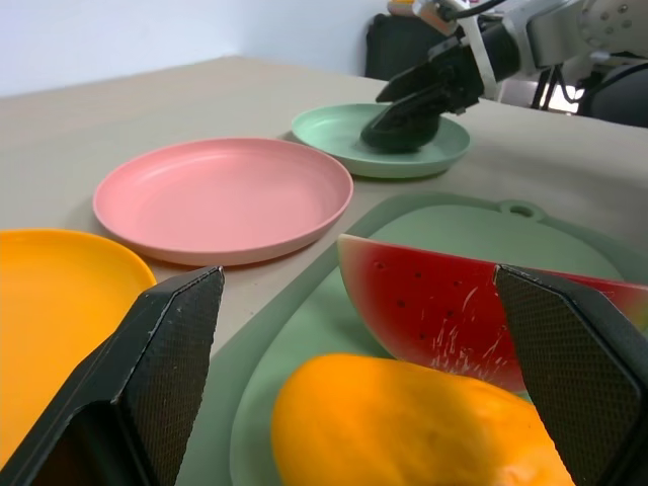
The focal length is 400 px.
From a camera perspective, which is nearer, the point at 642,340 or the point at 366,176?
the point at 642,340

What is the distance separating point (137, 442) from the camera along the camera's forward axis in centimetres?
5.9

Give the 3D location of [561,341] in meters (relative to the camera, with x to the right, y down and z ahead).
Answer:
(0.044, 0.018, 0.073)

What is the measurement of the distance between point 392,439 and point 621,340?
0.223 feet

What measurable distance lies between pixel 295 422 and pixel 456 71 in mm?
334

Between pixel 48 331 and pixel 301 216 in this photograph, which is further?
pixel 301 216

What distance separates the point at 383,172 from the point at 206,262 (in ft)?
0.618

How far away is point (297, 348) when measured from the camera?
0.643ft

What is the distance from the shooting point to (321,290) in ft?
0.778

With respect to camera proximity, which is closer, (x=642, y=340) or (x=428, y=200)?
(x=642, y=340)

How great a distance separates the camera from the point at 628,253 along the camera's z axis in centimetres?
27.4

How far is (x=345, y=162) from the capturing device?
0.366 metres

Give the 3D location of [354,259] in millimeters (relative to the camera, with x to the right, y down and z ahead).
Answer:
(14, 7, 180)

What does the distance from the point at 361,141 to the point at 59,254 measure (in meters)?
0.311

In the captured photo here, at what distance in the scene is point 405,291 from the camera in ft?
0.573

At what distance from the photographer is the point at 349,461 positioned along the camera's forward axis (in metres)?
0.108

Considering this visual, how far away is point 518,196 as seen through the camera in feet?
1.148

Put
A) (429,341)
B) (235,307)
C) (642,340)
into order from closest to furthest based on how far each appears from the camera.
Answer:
(642,340) → (429,341) → (235,307)

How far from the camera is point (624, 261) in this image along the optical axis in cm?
26.7

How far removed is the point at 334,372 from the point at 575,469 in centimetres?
7.3

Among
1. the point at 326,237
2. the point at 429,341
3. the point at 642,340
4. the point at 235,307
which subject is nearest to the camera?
the point at 642,340

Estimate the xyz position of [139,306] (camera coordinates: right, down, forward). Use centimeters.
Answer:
(-3.4, 1.1, 7.2)

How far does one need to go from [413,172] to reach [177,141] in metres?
0.262
